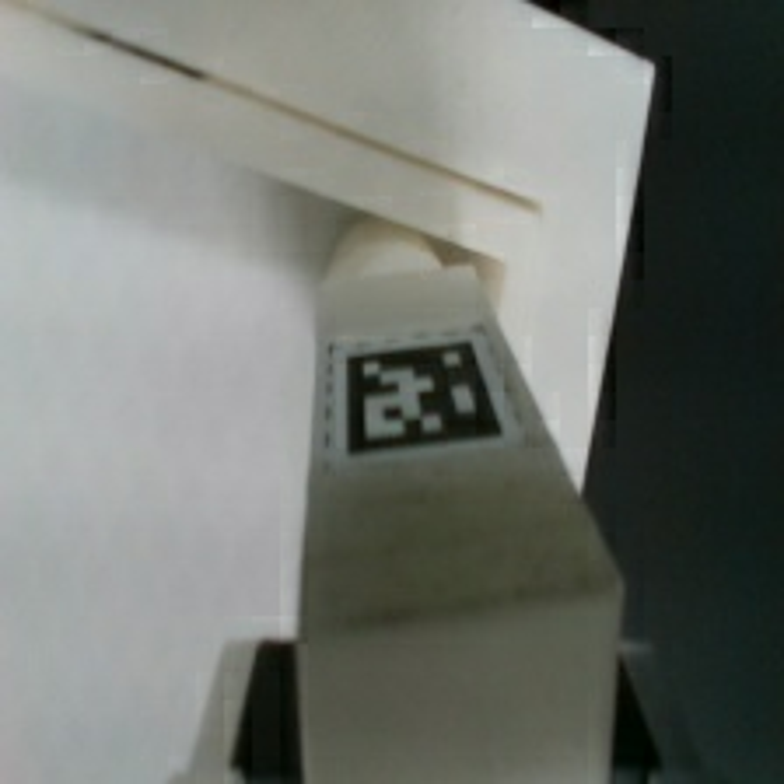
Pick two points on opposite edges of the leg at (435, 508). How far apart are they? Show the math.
Actual span ≈ 3.1 cm
Edge pixels: (308, 499), (591, 519)
Apparent span = √((591 - 308)² + (519 - 499)²) = 284 px
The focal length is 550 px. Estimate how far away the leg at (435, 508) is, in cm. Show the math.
Distance from the camera = focal length × actual span / apparent span = 550 × 3.1 / 284 = 6.0 cm
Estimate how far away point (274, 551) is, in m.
0.147
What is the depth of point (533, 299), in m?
0.119
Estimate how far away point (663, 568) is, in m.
0.172
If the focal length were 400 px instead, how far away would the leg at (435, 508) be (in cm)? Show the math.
Distance from the camera = focal length × actual span / apparent span = 400 × 3.1 / 284 = 4.4 cm
